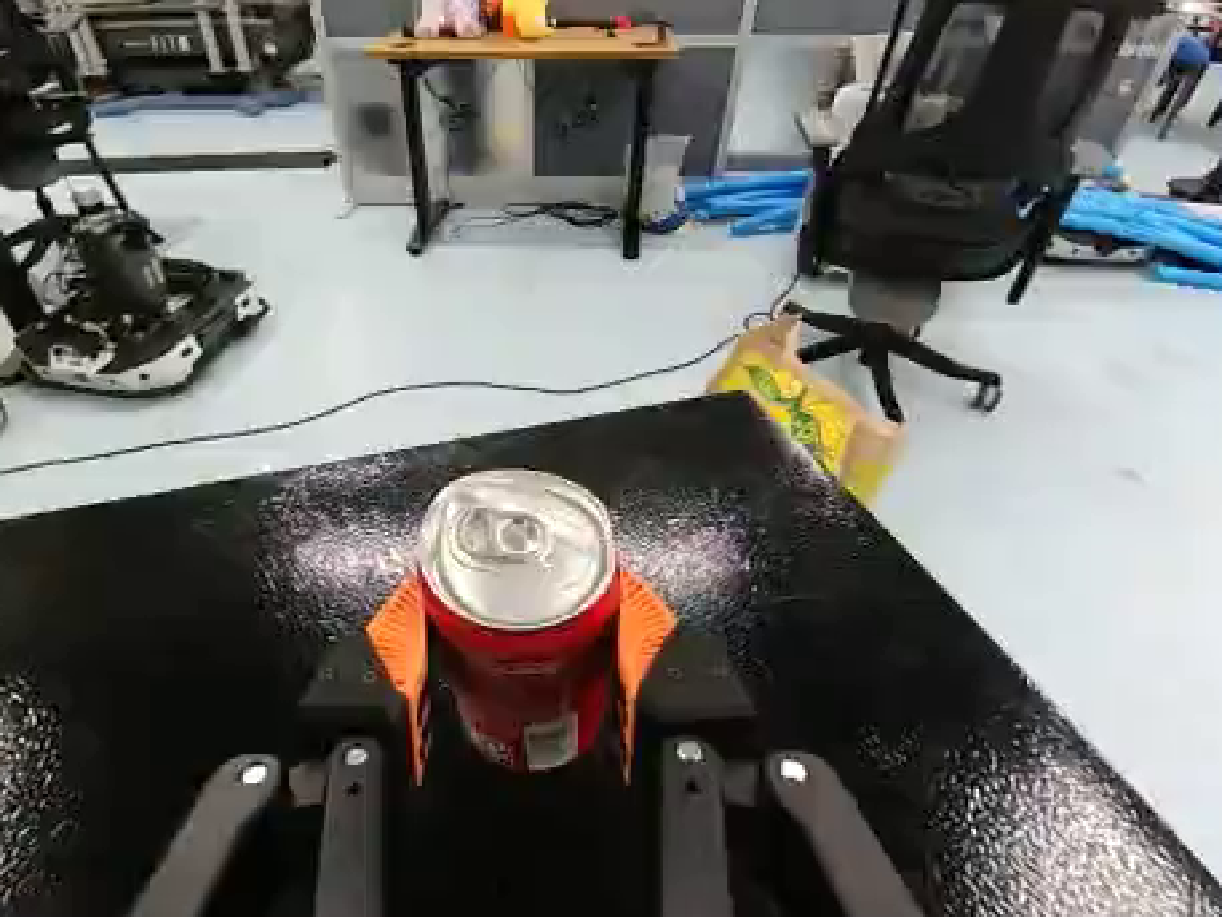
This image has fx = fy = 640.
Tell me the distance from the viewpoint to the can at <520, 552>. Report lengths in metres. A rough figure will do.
0.18
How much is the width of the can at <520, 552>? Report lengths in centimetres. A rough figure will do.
5
